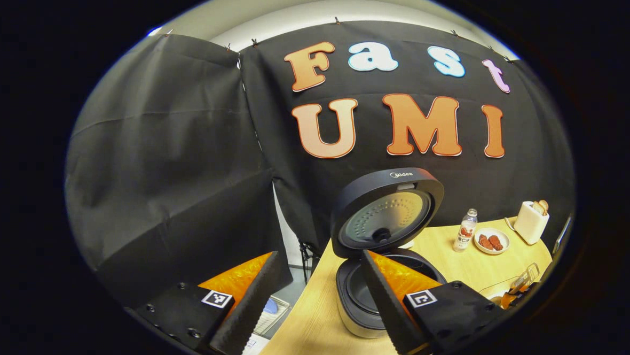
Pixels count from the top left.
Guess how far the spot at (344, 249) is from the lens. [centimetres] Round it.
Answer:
Roughly 34 cm from the viewpoint.
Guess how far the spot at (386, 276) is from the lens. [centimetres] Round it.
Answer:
Roughly 9 cm from the viewpoint.
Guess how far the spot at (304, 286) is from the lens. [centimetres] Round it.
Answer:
Roughly 122 cm from the viewpoint.
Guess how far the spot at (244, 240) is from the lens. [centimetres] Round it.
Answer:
Roughly 75 cm from the viewpoint.
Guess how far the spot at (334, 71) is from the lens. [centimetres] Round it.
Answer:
Roughly 68 cm from the viewpoint.
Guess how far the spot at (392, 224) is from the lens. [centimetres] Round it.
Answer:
Roughly 33 cm from the viewpoint.
